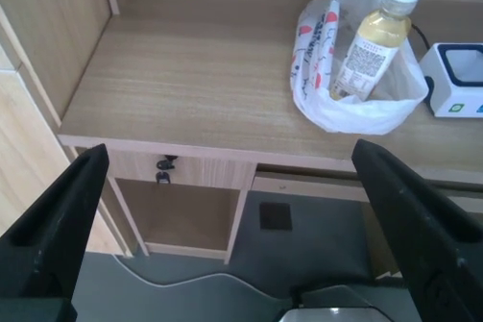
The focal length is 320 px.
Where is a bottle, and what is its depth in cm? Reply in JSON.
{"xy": [382, 34], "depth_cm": 42.1}
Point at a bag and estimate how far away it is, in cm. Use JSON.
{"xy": [332, 15], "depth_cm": 51.5}
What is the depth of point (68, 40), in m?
0.507
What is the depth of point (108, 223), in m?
0.824
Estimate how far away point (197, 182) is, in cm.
59.6
